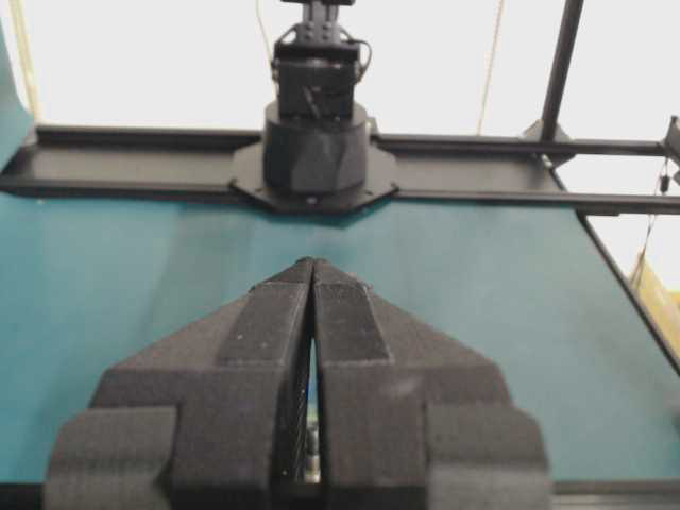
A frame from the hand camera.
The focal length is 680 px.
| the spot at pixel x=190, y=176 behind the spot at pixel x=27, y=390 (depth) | 324 mm |
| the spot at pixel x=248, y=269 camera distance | 670 mm |
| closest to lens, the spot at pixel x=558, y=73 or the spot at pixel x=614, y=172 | The spot at pixel x=558, y=73 |
